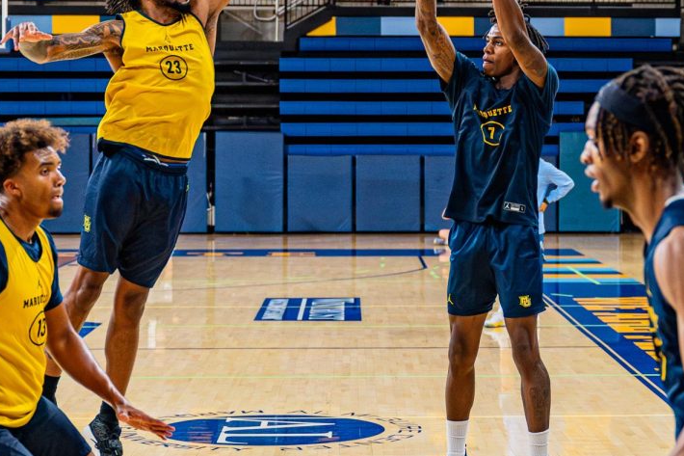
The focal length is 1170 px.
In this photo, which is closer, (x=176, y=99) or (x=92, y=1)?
(x=176, y=99)

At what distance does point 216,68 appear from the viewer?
1982cm

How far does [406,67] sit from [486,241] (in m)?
15.4

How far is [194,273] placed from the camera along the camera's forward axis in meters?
13.7

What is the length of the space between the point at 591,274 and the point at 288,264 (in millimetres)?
3767

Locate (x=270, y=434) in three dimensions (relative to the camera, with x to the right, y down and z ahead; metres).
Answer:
(-0.37, 1.06, 6.08)

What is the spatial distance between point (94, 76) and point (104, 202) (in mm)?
15414

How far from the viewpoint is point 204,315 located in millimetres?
10341

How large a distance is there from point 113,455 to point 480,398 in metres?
2.82

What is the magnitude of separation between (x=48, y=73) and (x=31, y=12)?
3.57 feet

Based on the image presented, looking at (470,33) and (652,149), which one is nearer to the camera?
(652,149)

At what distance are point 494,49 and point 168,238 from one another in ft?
5.18

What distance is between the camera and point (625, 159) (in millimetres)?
2216

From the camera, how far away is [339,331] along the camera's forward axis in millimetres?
9617

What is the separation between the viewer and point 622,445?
5.78m

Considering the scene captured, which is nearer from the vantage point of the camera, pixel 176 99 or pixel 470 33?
pixel 176 99

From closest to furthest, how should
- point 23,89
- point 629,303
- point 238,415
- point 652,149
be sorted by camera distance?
point 652,149
point 238,415
point 629,303
point 23,89

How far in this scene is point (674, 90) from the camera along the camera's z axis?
222cm

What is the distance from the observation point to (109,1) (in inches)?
196

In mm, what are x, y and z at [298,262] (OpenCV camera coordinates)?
(-567, 446, 15118)

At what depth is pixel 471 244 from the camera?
4723 millimetres

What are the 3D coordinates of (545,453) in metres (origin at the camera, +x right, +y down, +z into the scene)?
(0.79, 0.87, 4.62)

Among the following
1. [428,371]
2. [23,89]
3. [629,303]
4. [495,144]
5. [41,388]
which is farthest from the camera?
[23,89]
